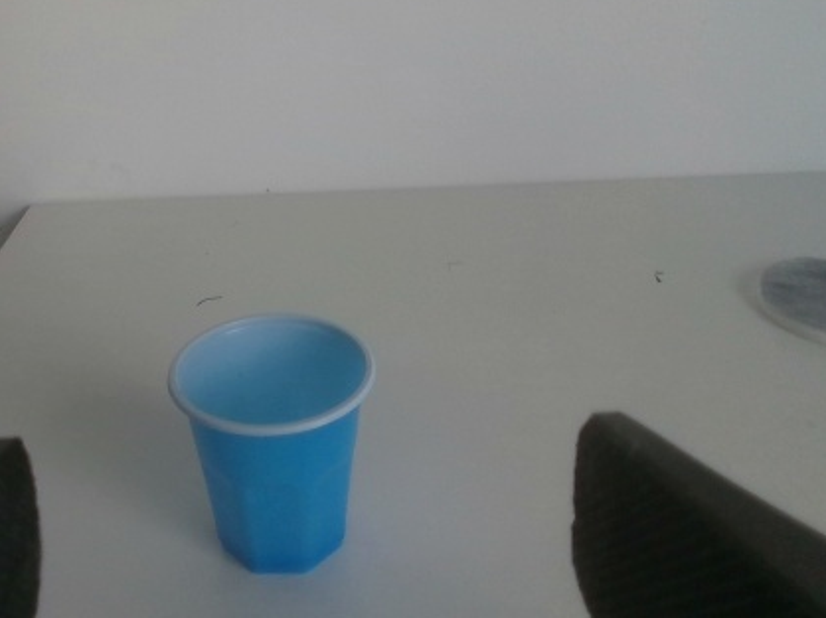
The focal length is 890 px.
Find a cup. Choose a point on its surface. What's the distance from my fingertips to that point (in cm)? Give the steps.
Where the fingertips would meet: at (320, 481), depth ≈ 11.9 cm
Cup: at (271, 378), depth ≈ 35.2 cm
Forward = object depth − fingertip depth = 35.2 − 11.9 = 23.3 cm
Right of the fingertips ≈ -1.2 cm
Down from the fingertips ≈ 1.5 cm
Straight-line distance = √(forward² + right² + down²) = √(23.3² + (-1.2)² + 1.5²) = 23.4 cm
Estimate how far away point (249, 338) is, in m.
0.343
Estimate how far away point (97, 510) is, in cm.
36.1
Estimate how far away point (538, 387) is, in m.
0.427
